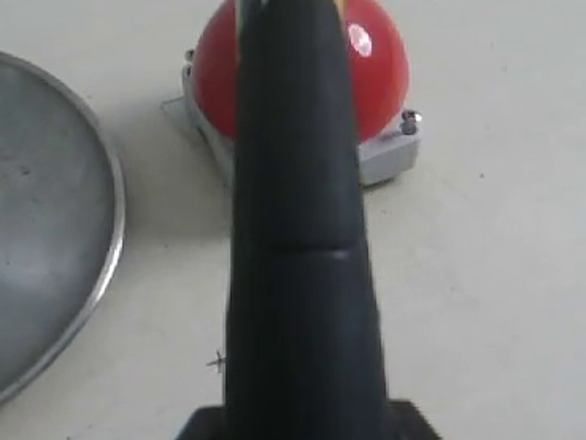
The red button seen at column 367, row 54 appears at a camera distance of 30.4 centimeters.
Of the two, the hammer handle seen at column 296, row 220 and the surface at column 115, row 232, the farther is the surface at column 115, row 232.
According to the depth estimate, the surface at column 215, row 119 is 31.5 centimeters from the camera.
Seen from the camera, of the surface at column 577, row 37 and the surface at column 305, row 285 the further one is the surface at column 577, row 37.
